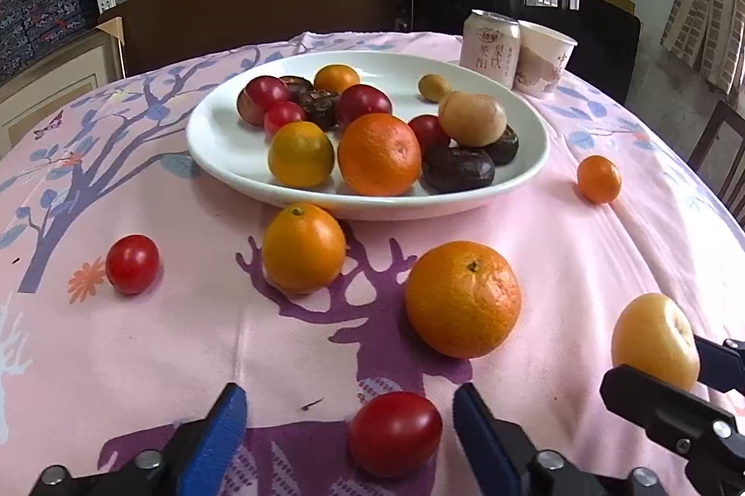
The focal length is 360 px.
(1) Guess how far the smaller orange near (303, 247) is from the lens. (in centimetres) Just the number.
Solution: 14.0
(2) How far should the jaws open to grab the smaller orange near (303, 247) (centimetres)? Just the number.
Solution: 3.5
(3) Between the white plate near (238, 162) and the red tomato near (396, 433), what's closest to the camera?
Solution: red tomato
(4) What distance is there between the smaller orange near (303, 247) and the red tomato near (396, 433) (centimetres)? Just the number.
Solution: 7.9
